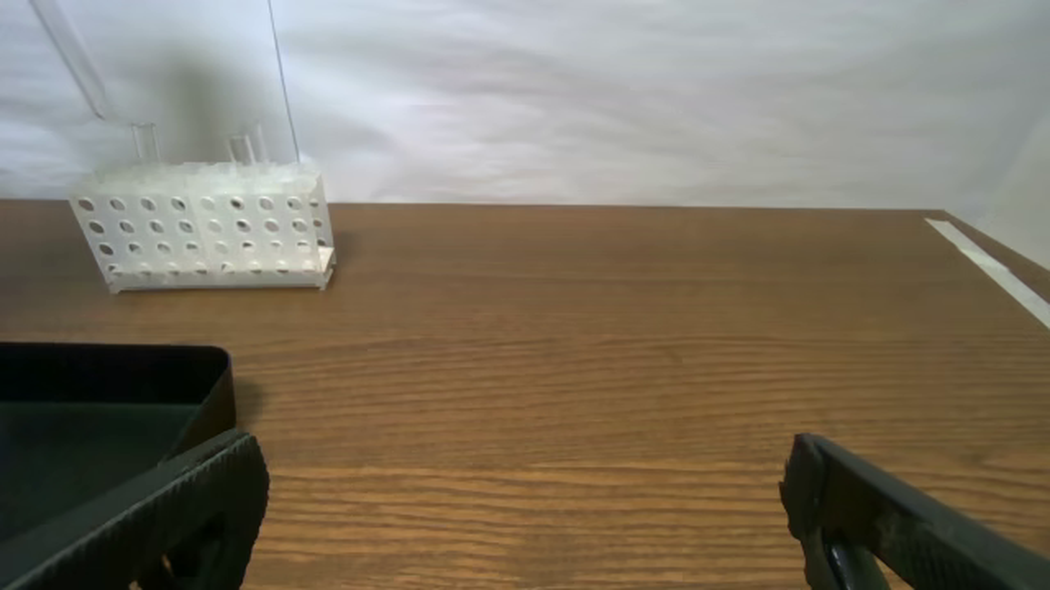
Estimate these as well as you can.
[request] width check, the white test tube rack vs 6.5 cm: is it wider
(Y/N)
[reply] Y
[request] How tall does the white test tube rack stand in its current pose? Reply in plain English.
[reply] I'd say 9.0 cm.
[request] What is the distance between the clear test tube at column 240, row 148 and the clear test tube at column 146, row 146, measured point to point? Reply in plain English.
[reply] roughly 10.1 cm
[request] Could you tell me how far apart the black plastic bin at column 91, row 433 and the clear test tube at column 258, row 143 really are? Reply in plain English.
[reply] 37.1 cm or so.
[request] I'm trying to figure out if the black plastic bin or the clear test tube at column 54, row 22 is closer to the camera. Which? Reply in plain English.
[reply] The black plastic bin, I think.
